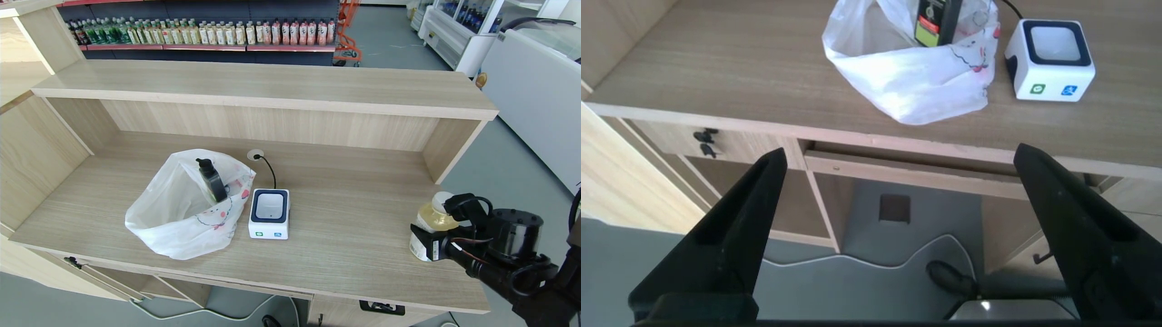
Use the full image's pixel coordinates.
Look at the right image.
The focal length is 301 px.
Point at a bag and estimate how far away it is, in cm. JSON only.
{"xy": [916, 77], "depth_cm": 37.6}
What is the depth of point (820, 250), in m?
1.051
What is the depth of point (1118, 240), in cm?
8.4
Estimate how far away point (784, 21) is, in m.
0.562
